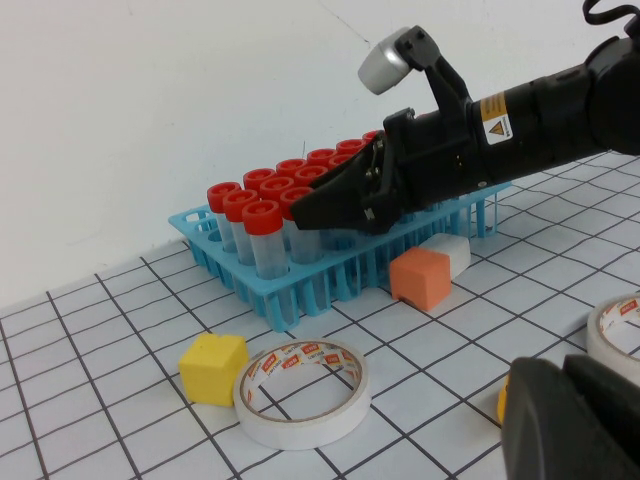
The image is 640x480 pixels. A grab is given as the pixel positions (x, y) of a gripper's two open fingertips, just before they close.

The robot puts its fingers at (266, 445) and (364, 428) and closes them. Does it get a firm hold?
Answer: No

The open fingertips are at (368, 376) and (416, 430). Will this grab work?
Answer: No

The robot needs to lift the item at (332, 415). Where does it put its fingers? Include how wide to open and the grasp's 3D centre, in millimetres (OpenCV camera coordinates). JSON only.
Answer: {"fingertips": [[278, 414], [279, 461]], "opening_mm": 42, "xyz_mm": [-28, 119, 382]}

